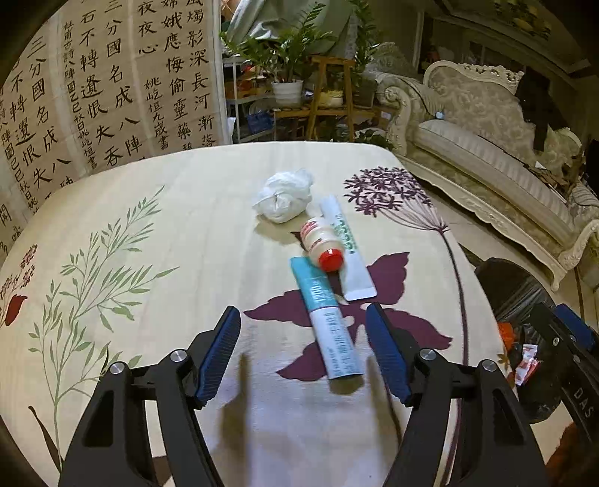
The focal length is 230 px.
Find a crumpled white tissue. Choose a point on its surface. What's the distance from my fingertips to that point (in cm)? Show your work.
Where the fingertips would meet: at (302, 311), depth ≈ 13.1 cm
Crumpled white tissue: at (285, 195), depth ≈ 18.6 cm
Forward = object depth - fingertip depth = 18.6 - 13.1 = 5.5 cm
Right of the fingertips ≈ -1.4 cm
Down from the fingertips ≈ -8.2 cm
Total distance = √(forward² + right² + down²) = √(5.5² + (-1.4)² + (-8.2)²) = 10.0 cm
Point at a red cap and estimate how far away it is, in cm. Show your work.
Position in the image: (331, 260)
Opposite edges: (331, 248), (331, 272)
Size in pixels = 272 - 248 = 24 px
Real size ≈ 1.6 cm
Distance from the camera = focal length · real size / size in pixels = 230 · 1.6 / 24 = 15.3 cm
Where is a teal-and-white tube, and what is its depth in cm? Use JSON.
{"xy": [330, 322], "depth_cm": 13.2}
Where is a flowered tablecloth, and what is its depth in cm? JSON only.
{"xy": [150, 225], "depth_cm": 20.3}
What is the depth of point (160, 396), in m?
0.05
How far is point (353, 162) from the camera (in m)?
0.29
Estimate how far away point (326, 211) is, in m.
0.20
